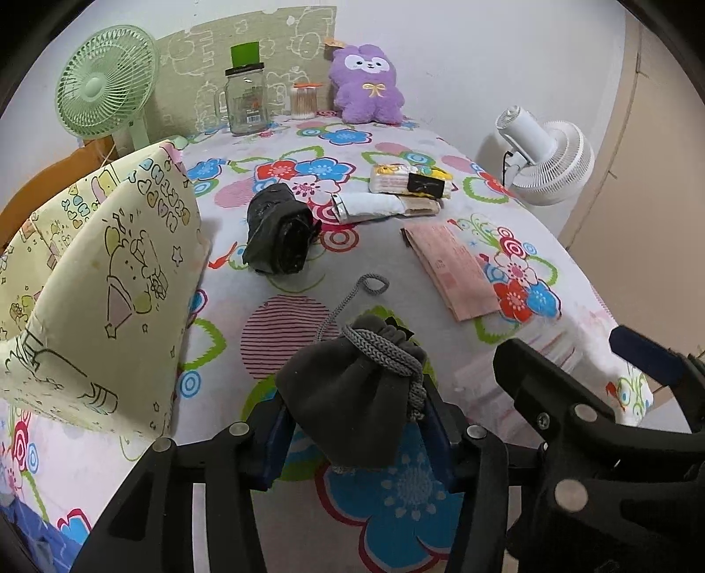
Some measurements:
* **the soft grey fleece drawstring pouch at pixel 353,396 distance from lens:** 9.2 centimeters.
* **Distance (the soft grey fleece drawstring pouch at pixel 353,396, the surface at 161,359):** 10.2 centimeters.
* **distance from the surface at 338,272 to the surface at 475,376:** 11.0 centimeters.
* **farther one between the surface at 550,192 and the surface at 338,272:** The surface at 550,192.
* **viewer distance to the surface at 475,376:** 13.9 centimeters.
* **depth of the surface at 416,500:** 9.9 centimeters.
